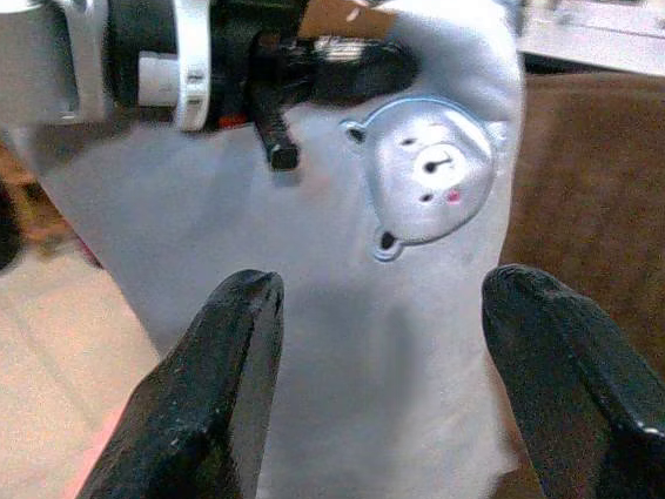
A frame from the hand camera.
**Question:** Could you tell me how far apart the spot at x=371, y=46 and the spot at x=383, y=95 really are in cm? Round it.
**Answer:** 3 cm

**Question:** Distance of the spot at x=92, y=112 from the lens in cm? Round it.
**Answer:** 19 cm

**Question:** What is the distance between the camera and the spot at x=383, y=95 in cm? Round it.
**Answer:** 25 cm

